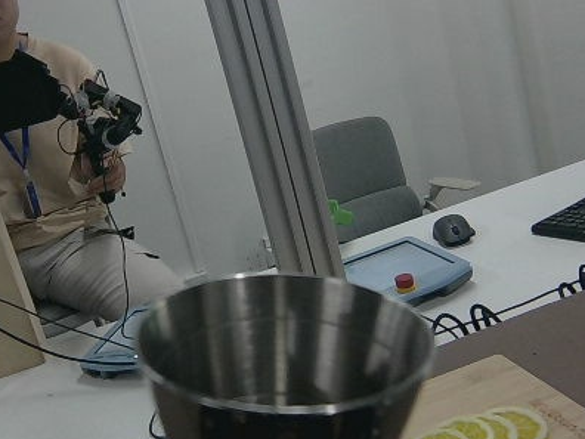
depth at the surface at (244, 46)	0.620 meters
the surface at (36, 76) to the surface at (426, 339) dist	1.046 meters
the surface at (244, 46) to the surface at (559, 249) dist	0.792 meters
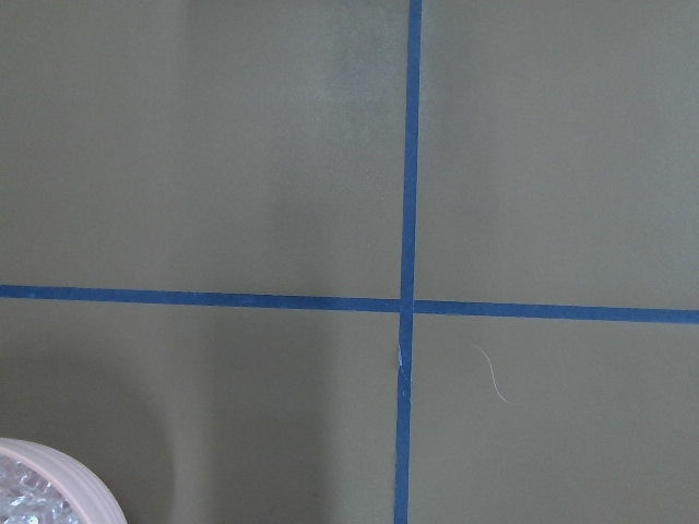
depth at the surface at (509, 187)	0.389 meters
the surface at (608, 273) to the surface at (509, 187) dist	0.098 meters
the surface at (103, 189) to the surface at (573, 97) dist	0.378 meters
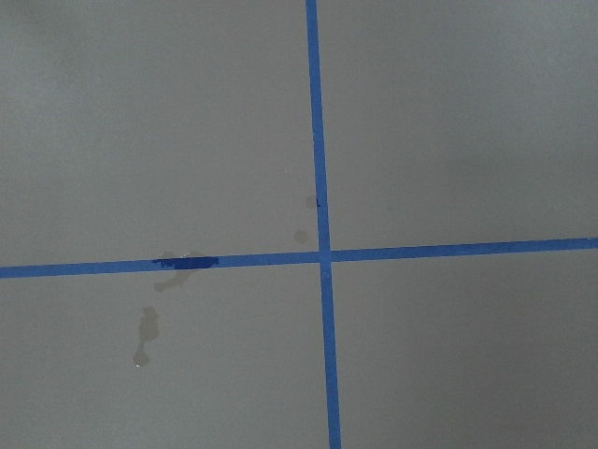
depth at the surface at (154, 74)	0.404 meters
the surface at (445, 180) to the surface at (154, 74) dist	0.284 meters
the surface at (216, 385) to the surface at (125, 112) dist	0.261 meters
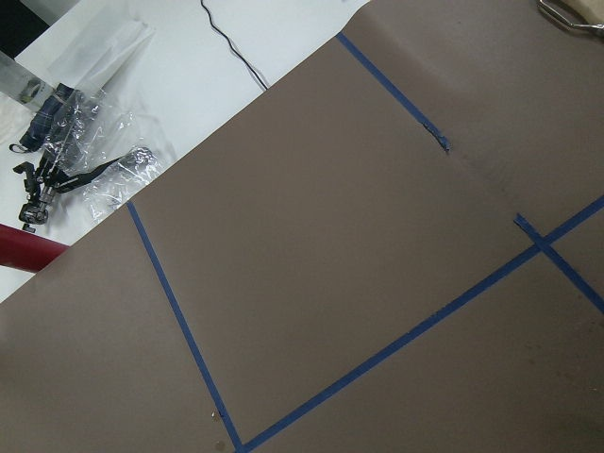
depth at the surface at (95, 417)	0.580 meters
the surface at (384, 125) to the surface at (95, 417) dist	0.538 meters
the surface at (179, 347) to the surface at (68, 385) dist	0.184 meters
